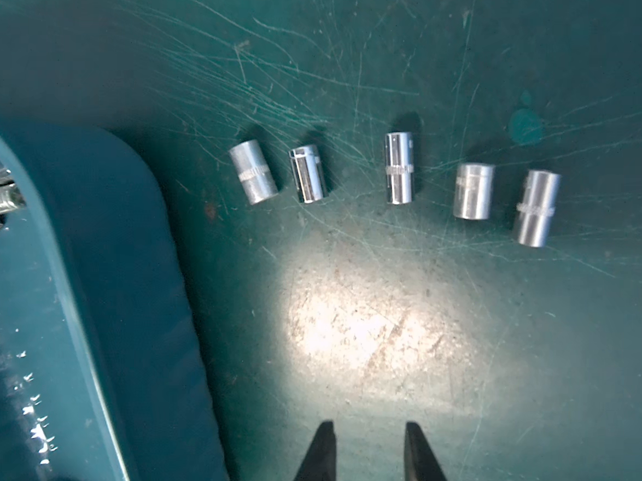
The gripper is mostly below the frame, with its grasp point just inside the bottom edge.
lateral offset of the shiny chrome cylindrical socket at column 534, row 206 from the gripper fingers?
=> 6.1 centimetres to the right
how far forward must the claw go to be level with the shiny chrome cylindrical socket at column 534, row 206
=> 6.1 centimetres
